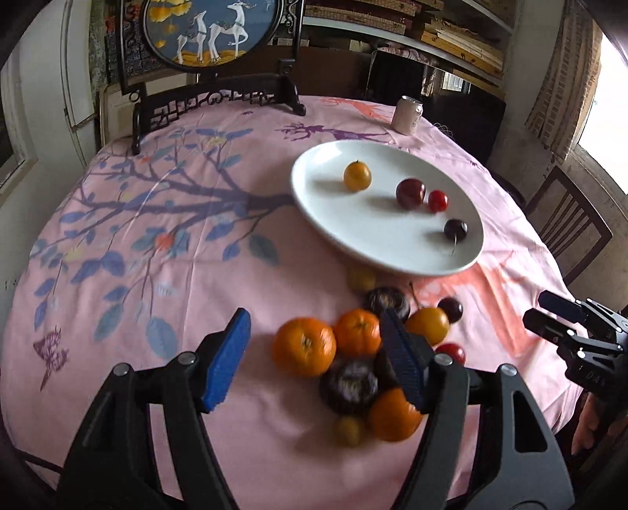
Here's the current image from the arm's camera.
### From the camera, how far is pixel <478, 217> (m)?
about 0.267 meters

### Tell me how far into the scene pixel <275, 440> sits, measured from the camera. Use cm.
about 12.5 centimeters

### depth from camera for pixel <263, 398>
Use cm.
about 14.6 centimeters

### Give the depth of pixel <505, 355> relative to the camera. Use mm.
about 178 millimeters

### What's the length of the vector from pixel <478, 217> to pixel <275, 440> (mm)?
about 333 millimeters

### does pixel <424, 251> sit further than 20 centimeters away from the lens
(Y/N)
Y

